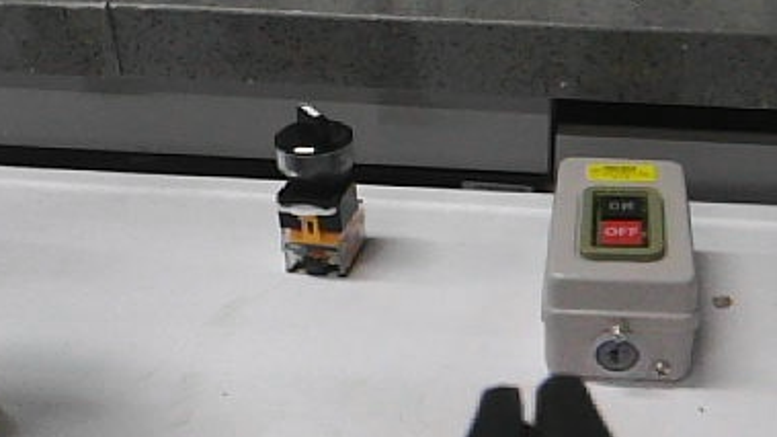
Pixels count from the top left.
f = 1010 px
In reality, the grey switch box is 56 mm wide.
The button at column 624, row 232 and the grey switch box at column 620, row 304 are 32 mm apart.
